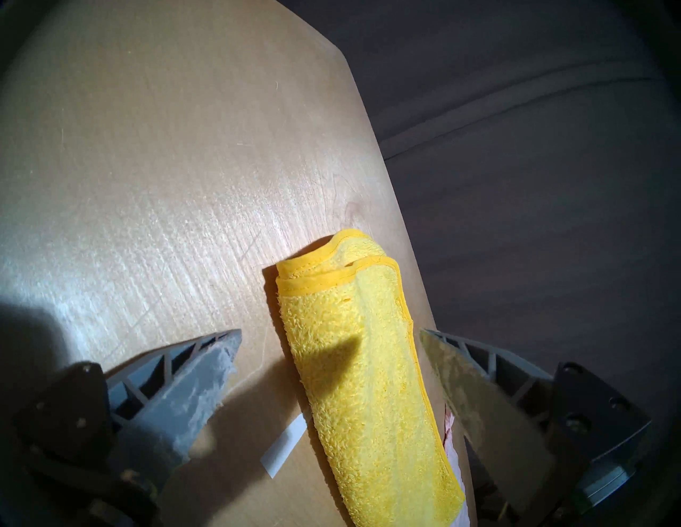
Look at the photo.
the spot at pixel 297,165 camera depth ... 19.4 cm
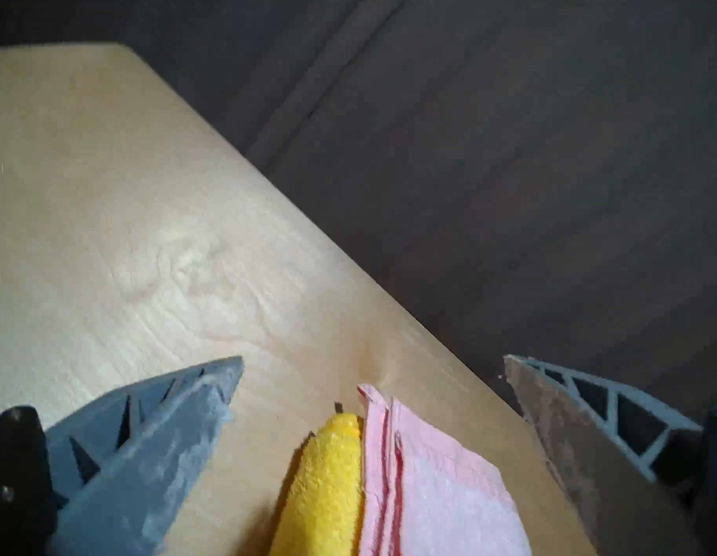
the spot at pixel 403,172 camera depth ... 93.0 cm
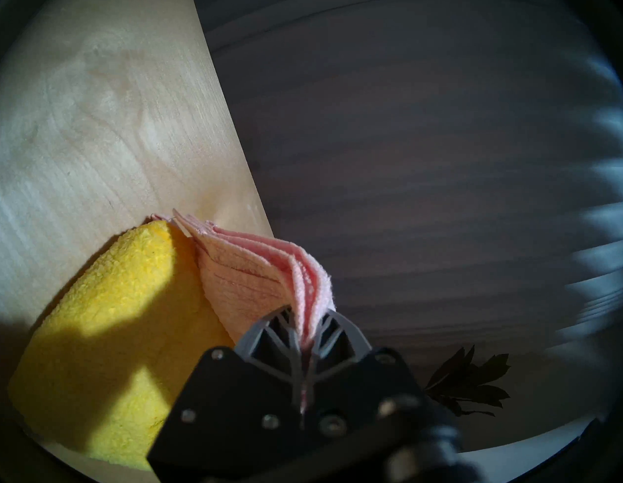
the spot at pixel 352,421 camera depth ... 5.3 cm
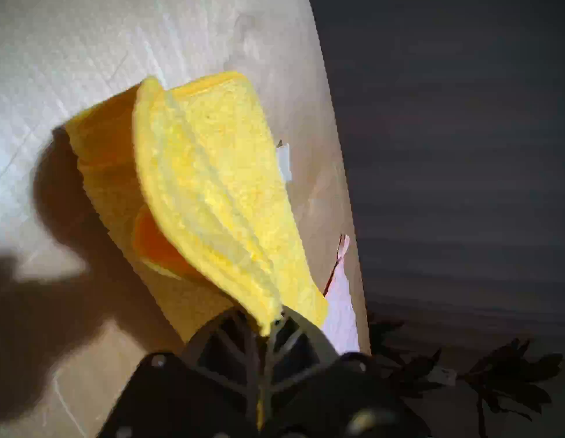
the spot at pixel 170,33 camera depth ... 17.2 cm
